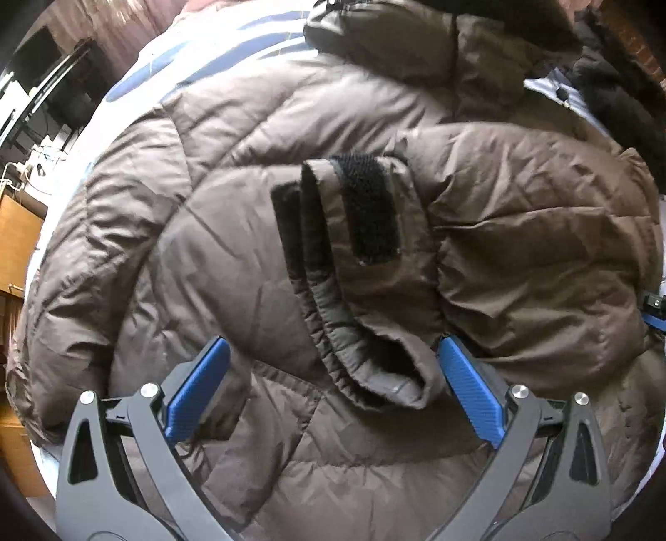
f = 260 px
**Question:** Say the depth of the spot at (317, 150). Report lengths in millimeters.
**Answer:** 158 millimeters

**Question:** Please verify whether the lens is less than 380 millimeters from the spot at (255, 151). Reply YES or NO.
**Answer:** YES

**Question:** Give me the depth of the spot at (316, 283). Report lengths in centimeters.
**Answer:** 11.0 centimeters

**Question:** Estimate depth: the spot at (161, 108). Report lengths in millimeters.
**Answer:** 171 millimeters

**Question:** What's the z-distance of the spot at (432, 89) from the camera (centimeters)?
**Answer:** 17.7 centimeters

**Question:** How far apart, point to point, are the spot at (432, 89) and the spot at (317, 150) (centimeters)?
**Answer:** 12.9 centimeters

